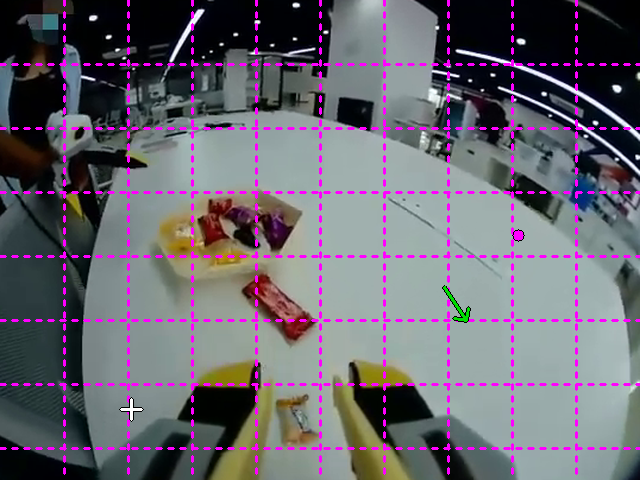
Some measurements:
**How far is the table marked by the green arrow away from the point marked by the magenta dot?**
About 38.9 cm

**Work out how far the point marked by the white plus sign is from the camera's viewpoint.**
About 13.3 cm

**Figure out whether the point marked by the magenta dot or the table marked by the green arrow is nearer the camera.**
The table marked by the green arrow

